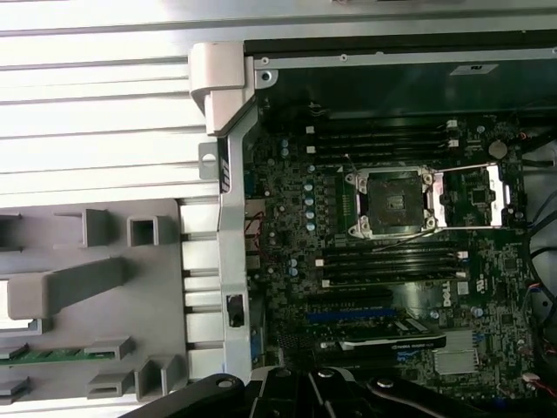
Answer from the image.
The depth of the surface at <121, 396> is 34.4 cm.
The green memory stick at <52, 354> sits 35.3 cm from the camera.
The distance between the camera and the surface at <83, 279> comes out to 29.1 cm.
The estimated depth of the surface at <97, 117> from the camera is 38.3 cm.
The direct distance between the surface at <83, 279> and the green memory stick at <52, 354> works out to 12.8 cm.
